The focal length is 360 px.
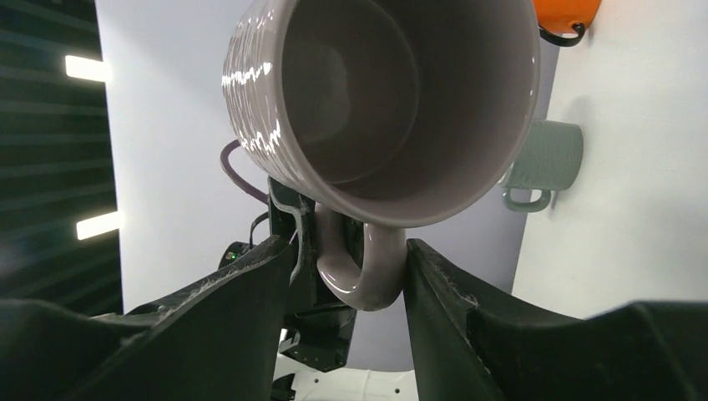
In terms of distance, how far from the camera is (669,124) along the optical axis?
296 mm

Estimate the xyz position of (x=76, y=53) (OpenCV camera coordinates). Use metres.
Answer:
(-1.836, -0.966, 2.379)

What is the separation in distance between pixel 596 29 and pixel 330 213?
48.3cm

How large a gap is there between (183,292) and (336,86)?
10.9 cm

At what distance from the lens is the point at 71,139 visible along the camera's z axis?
98.29 inches

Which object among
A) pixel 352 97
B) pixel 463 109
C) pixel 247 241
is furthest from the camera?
pixel 247 241

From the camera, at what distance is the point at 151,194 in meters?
0.834

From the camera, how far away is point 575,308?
0.414 m

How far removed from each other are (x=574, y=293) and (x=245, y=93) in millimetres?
454

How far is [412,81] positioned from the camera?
0.164 m

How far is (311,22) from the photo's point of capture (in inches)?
5.71

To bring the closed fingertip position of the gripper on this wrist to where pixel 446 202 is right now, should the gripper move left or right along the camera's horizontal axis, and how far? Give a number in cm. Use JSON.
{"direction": "right", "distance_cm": 3.4}

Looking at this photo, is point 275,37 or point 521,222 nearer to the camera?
point 275,37

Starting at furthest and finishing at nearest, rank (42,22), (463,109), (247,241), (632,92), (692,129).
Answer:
(42,22)
(247,241)
(632,92)
(692,129)
(463,109)

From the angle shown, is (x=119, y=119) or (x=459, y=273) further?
(x=119, y=119)

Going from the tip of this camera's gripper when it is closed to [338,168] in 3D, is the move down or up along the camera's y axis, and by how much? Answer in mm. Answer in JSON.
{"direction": "up", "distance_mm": 32}

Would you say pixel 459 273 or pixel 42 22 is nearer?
pixel 459 273

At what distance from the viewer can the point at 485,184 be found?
0.395ft

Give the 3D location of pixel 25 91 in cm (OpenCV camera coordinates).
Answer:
(-199.3, -65.5, 218.1)

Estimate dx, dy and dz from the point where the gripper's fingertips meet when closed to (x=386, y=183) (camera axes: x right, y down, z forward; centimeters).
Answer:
(1.7, -2.5, 0.5)

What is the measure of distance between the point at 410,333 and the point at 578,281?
0.381m

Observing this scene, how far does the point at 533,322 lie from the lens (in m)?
0.062

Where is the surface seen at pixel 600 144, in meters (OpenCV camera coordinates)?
(0.284, -0.062, 0.407)

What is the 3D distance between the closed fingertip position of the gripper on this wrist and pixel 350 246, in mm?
14

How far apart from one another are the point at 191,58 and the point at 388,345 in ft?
2.467

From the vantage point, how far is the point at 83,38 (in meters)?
2.403

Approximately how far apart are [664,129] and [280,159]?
34.9cm
